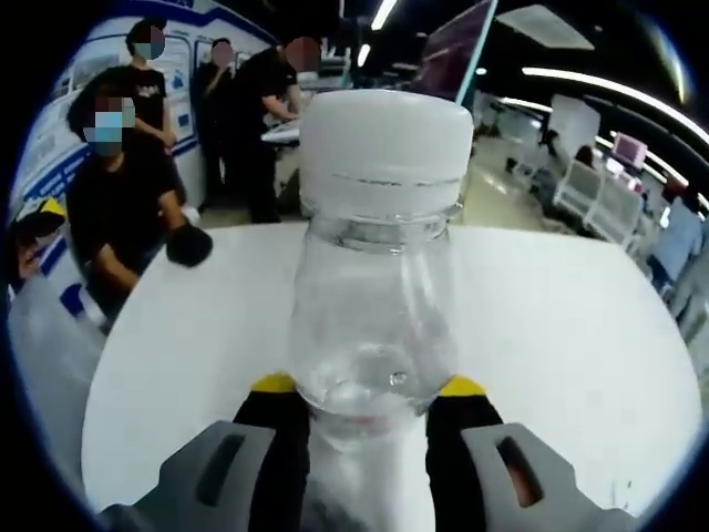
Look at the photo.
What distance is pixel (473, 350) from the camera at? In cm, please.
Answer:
19.5 centimetres
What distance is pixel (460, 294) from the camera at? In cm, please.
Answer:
24.9 centimetres
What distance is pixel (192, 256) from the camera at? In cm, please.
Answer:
25.8 centimetres
